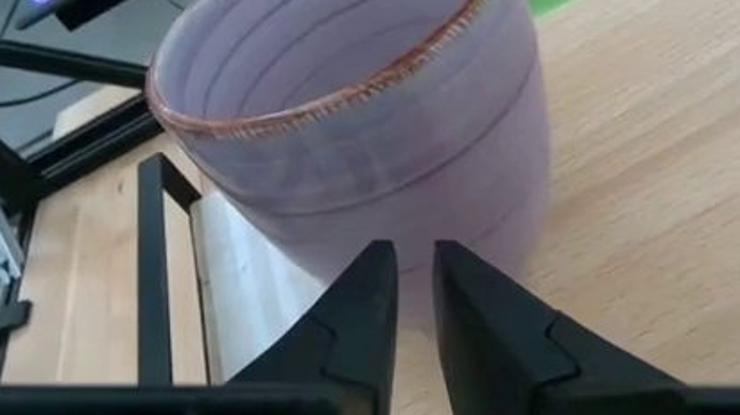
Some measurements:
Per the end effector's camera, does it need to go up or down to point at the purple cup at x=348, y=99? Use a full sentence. To point right at the purple cup at x=348, y=99, the image-frame shift for the gripper is up.
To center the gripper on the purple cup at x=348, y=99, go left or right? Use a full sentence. For alignment with the purple cup at x=348, y=99, the direction of travel is left.
